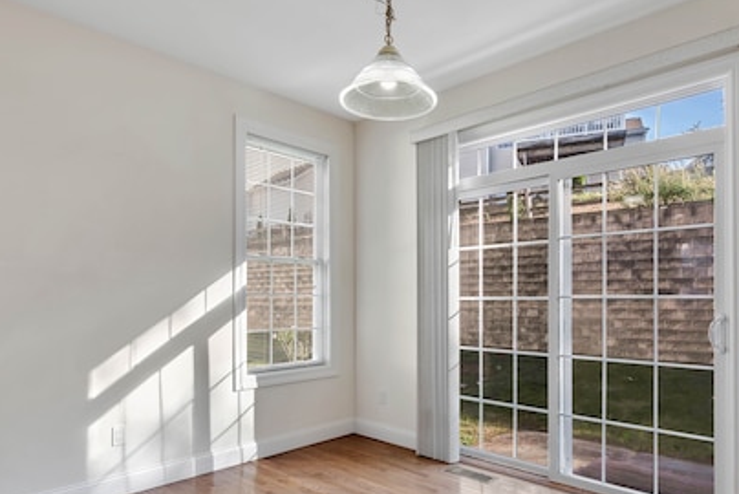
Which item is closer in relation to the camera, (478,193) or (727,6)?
(727,6)

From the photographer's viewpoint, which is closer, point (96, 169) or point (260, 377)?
point (96, 169)

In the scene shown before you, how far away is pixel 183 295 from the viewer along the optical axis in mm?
3703

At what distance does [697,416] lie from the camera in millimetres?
2839

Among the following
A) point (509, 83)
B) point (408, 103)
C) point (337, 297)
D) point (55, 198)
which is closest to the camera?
point (408, 103)

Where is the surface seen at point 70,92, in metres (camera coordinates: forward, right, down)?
(3.31, -1.76, -0.90)

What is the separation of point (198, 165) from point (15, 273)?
1344 millimetres

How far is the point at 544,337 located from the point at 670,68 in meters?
1.76

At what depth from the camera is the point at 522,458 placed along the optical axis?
365cm

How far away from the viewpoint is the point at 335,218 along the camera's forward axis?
4.69 metres

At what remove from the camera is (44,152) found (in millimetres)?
3178

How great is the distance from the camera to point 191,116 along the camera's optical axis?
3861 mm

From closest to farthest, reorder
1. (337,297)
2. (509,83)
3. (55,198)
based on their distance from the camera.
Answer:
(55,198)
(509,83)
(337,297)

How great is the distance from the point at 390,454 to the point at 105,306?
2.32 metres

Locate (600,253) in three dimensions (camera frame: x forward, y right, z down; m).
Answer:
(3.31, 1.46, 0.05)

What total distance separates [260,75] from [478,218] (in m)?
1.91

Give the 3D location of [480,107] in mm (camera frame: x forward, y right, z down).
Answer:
(3924, 808, -995)

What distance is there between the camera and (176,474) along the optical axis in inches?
140

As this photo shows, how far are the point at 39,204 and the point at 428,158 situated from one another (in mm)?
2597

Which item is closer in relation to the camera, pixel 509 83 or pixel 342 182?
pixel 509 83

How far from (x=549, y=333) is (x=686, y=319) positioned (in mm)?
822

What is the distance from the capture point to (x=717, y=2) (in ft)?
9.36

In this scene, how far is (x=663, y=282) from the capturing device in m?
3.03
